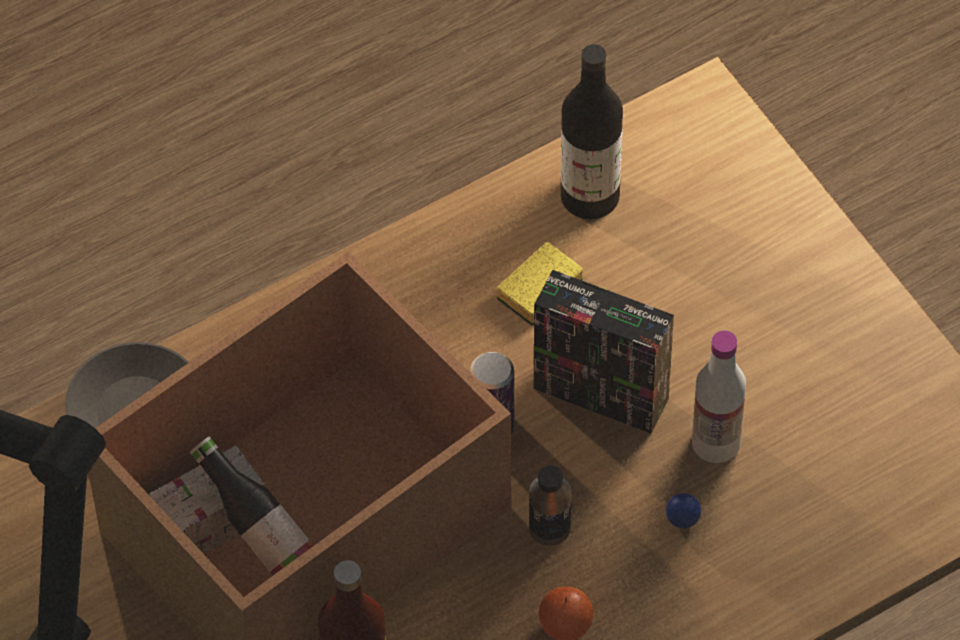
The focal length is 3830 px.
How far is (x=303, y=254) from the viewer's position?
5.783 m

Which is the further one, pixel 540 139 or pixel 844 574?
pixel 540 139

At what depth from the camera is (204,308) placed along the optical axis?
5732 mm

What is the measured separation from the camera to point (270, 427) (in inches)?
185.49

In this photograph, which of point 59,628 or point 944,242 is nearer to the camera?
point 59,628

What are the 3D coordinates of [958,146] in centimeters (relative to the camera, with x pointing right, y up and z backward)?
(73.5, 26.6, -587.9)

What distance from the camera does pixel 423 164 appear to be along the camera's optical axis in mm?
5870

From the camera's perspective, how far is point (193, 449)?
4540 millimetres

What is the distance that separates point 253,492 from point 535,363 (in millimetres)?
402

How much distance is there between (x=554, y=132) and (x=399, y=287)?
1.125 meters

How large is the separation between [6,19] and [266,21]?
0.410 metres

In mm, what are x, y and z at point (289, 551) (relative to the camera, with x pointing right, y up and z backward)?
(-225, -273, -4518)

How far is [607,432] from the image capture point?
4.707 meters

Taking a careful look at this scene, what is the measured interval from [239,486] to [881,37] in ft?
6.033

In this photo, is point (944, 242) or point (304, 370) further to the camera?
point (944, 242)

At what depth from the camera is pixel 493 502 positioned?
4604 millimetres

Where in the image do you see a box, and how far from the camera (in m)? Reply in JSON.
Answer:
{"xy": [602, 351], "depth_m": 4.597}

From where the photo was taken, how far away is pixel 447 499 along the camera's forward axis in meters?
4.507
